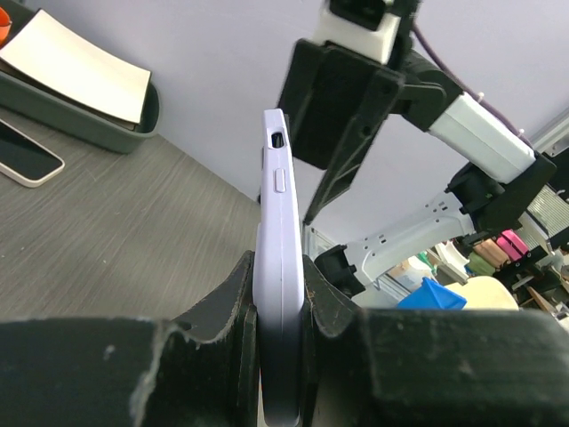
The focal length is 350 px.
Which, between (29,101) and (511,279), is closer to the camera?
(29,101)

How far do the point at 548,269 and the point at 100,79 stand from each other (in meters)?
4.75

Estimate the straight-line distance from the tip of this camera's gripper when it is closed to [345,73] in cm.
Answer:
17.2

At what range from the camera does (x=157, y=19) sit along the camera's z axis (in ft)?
2.27

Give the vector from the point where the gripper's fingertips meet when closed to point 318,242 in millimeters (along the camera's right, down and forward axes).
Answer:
(89, 51, 748)

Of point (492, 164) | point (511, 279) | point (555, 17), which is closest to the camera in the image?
point (492, 164)

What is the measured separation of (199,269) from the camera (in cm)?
56.2

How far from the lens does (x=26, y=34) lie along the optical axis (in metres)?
0.57

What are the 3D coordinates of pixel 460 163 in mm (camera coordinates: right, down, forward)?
(408, -121, 805)

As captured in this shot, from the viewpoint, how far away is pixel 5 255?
383mm

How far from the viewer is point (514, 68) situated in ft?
2.27

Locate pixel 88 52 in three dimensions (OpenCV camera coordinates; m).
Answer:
(-0.374, -0.311, 0.656)

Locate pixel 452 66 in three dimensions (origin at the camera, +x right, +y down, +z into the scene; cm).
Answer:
(33.6, -30.0, 69.7)

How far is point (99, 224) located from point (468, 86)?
73.6 cm

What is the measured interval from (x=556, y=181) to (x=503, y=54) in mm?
348

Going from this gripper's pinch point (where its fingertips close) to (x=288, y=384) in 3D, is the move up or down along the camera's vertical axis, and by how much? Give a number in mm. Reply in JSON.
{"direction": "down", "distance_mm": 26}

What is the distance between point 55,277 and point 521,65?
0.88 meters

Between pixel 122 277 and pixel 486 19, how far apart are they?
2.536 ft

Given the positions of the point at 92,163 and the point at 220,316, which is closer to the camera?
the point at 220,316

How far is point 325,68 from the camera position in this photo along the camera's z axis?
0.26m

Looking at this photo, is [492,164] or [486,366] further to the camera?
[492,164]

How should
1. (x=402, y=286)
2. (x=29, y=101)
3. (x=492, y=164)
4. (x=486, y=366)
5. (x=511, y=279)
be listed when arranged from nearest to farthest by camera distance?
(x=486, y=366), (x=492, y=164), (x=29, y=101), (x=402, y=286), (x=511, y=279)

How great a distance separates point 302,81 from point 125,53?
636 millimetres

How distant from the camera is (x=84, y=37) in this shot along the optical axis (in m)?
0.72

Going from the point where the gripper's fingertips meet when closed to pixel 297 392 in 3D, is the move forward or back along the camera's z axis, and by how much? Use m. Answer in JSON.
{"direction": "back", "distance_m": 0.057}

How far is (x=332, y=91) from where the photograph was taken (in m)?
0.27

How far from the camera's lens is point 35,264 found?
397 millimetres
